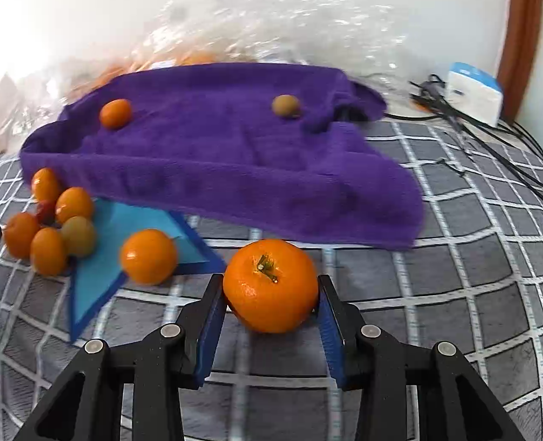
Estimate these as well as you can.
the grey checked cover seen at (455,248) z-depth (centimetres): 13.7
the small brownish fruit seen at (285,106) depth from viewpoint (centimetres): 22.5
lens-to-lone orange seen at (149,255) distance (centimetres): 12.4
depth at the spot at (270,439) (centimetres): 8.3
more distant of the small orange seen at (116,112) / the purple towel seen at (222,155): small orange
